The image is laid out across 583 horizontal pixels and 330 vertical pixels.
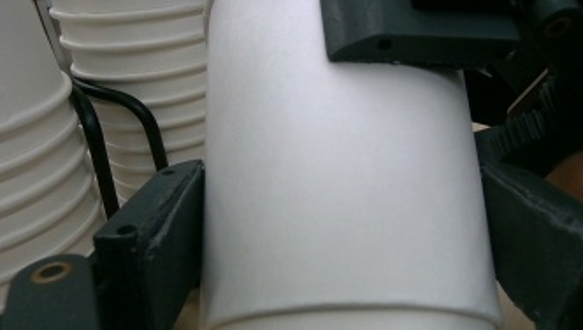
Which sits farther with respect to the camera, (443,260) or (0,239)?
(0,239)

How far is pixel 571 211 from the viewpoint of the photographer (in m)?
0.067

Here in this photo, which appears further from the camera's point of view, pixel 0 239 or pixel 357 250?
pixel 0 239

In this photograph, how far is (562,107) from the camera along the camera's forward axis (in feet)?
0.390

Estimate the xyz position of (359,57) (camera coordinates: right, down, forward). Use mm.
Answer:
(13, -21, 75)

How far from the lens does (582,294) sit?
6.3 centimetres

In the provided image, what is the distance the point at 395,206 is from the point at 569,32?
0.073m

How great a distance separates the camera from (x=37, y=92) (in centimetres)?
14.2

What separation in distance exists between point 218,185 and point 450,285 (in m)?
0.049

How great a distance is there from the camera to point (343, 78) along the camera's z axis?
0.074m

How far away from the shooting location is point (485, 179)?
0.274 feet

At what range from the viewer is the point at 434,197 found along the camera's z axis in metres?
0.070

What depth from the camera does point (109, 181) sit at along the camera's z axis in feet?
0.591

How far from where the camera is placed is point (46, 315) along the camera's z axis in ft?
0.187

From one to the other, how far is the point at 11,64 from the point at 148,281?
0.358ft

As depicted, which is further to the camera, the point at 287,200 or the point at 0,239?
the point at 0,239

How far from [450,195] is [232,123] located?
46 millimetres

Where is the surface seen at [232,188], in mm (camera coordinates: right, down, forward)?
(-12, 5, 77)

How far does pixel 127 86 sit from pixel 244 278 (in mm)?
146

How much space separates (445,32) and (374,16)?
1.4 cm

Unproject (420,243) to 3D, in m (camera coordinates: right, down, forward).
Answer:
(0.023, 0.014, 0.067)
